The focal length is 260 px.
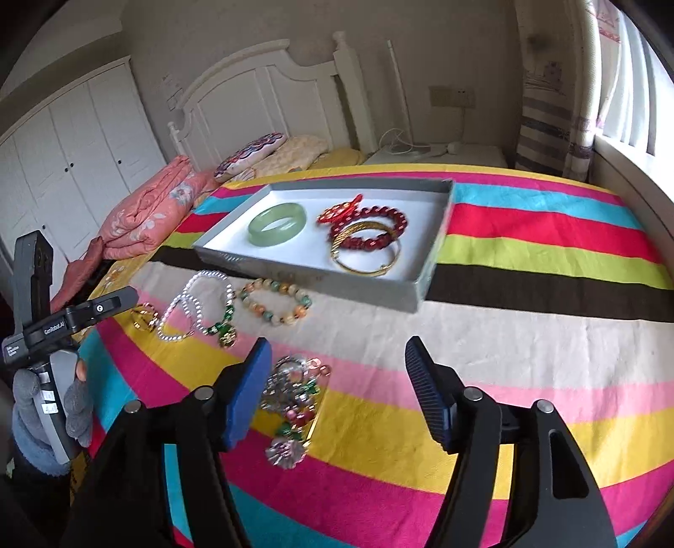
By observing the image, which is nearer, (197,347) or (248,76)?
(197,347)

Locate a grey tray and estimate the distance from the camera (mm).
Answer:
(438, 235), 190 mm

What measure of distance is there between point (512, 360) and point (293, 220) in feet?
0.86

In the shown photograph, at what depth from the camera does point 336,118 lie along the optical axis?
0.99 metres

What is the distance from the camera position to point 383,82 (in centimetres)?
82.0

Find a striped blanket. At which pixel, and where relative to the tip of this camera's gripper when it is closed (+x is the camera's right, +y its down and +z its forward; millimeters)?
(526, 235), offset (187, -79, 79)

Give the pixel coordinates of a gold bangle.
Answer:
(366, 263)

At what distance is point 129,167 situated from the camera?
152.1 cm

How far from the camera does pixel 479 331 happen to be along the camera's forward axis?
156 mm

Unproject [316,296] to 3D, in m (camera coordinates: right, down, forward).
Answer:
(-0.018, 0.015, 0.222)

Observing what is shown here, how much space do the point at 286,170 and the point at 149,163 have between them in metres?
1.76

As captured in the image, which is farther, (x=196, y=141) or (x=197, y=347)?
(x=196, y=141)

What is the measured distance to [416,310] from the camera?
0.588 feet

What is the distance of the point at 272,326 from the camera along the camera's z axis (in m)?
0.21

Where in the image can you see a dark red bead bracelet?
[375, 230]

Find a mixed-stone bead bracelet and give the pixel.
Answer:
[276,301]

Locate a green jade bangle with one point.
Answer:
(276, 222)

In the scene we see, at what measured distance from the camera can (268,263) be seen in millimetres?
227

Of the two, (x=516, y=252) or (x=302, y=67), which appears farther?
(x=302, y=67)

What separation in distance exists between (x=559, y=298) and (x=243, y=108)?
151.4cm

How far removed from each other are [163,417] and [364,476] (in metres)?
0.11

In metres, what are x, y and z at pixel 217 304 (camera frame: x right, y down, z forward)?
(-0.126, 0.027, 0.250)

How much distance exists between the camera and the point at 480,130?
0.78 metres
